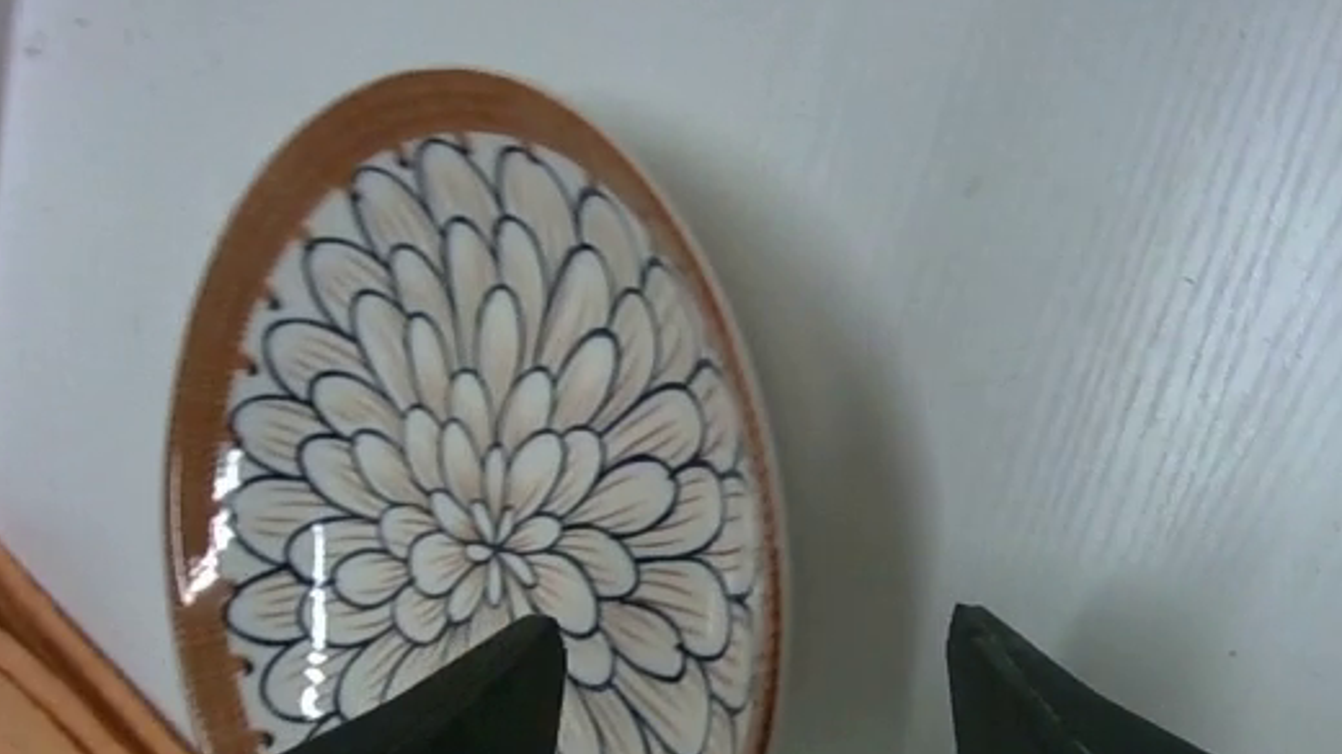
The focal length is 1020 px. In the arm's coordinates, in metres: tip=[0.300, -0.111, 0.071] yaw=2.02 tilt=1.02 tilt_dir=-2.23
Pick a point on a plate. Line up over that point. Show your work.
Plate: at (465, 409)
Where the gripper would land: (908, 602)
Gap right in the image: about -0.116 m
Gap up in the image: about 0.041 m
Image right, in the arm's axes = (cos(yaw), sin(yaw)) = (cos(2.02), sin(2.02)) = (-0.434, 0.901)
Image up, in the arm's axes = (-sin(yaw), cos(yaw)) = (-0.901, -0.434)
Move = gap right * image right + gap up * image up = -0.116 * (-0.434, 0.901) + 0.041 * (-0.901, -0.434) = (0.013, -0.122) m
New position = tip + move = (0.300, -0.111) + (0.013, -0.122) = (0.313, -0.233) m
Distance to move = sqrt(0.013^2 + (-0.122)^2) = 0.123 m
Lined up before moving (within 0.02 m)? 0.123 >= 0.02, so no
